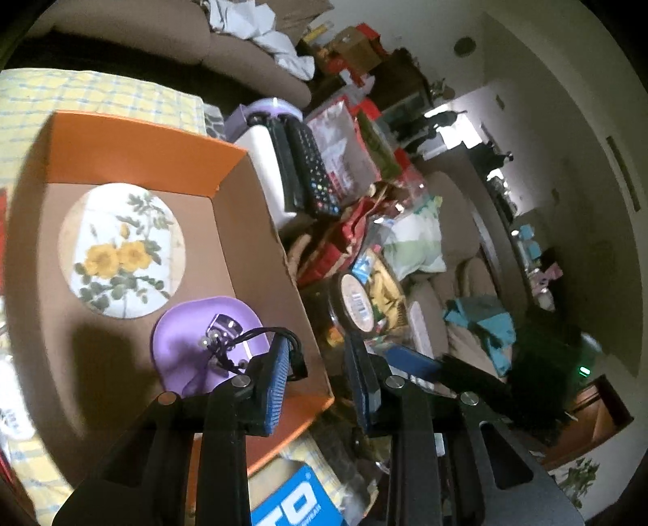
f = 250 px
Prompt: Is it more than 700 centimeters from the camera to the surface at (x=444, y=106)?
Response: no

